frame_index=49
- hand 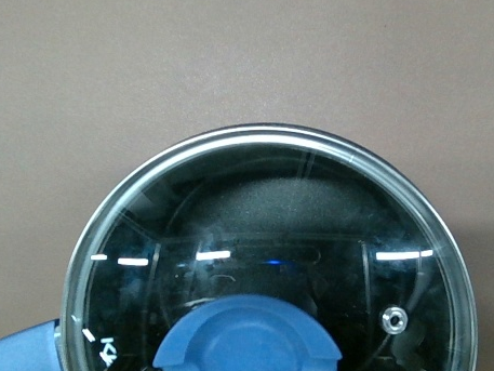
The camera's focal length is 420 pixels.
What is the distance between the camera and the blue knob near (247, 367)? 5.0 in
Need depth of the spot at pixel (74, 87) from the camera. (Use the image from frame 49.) 10.6 in
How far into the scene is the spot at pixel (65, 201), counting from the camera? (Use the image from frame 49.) 10.7 in
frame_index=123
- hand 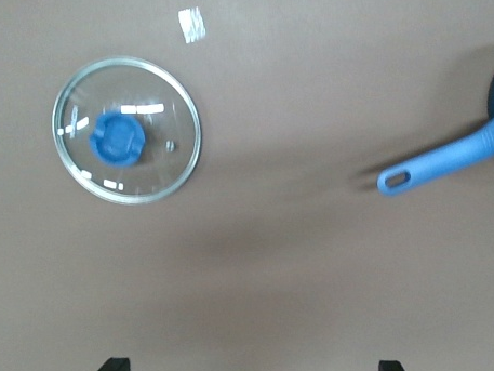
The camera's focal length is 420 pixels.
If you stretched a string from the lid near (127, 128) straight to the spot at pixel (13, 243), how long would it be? 9.0 in
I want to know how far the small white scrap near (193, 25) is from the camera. 19.3 in
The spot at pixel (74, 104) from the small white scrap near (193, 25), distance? 6.6 in
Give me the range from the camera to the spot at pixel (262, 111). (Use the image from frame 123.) 20.1 in
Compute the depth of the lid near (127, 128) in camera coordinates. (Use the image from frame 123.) 18.7 in
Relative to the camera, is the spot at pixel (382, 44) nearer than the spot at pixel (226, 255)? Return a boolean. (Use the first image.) false
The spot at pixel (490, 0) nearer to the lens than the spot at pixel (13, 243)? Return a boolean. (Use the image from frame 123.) true
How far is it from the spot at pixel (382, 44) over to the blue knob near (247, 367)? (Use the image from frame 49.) 7.8 in
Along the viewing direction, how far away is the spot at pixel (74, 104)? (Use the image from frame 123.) 20.2 in
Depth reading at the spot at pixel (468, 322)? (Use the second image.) 22.7 in
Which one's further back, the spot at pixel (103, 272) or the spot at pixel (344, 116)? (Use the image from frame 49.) the spot at pixel (344, 116)
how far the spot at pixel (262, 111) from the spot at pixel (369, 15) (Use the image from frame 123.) 6.5 in
